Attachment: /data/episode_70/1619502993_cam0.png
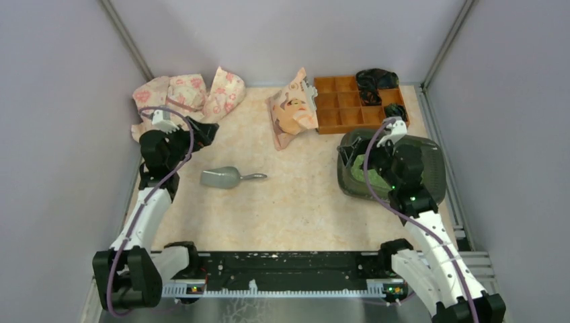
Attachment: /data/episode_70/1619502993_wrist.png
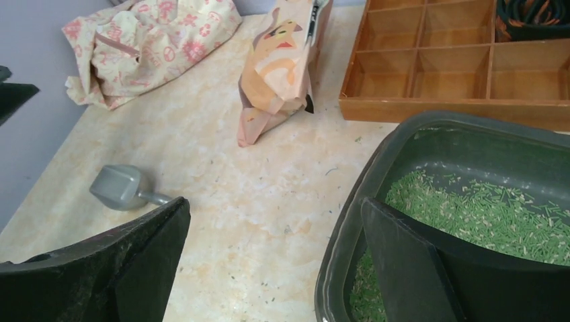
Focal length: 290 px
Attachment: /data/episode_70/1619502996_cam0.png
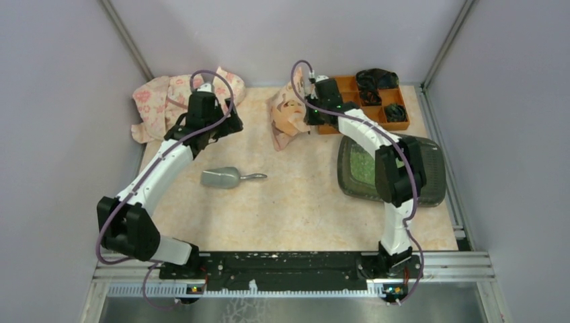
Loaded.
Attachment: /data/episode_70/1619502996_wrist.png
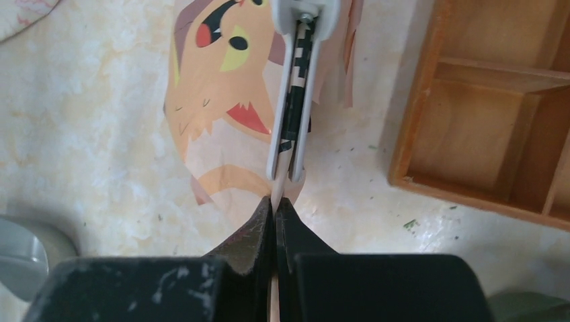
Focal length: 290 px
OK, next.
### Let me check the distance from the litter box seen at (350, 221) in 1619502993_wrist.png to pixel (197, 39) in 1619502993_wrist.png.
Around 54.5 cm, point to point.

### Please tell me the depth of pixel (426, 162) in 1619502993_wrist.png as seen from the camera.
Around 35.3 cm.

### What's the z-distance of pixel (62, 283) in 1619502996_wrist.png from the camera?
Pixel (62, 283) in 1619502996_wrist.png sits about 3.1 cm away.

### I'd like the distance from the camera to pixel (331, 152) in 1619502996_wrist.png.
25.4 cm, roughly.

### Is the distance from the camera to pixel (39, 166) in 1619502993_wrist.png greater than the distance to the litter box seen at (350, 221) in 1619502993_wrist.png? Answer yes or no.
Yes

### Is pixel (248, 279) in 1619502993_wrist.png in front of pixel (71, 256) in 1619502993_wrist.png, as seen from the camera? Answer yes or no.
No

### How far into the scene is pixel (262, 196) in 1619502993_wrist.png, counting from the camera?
Somewhere near 42.9 cm.

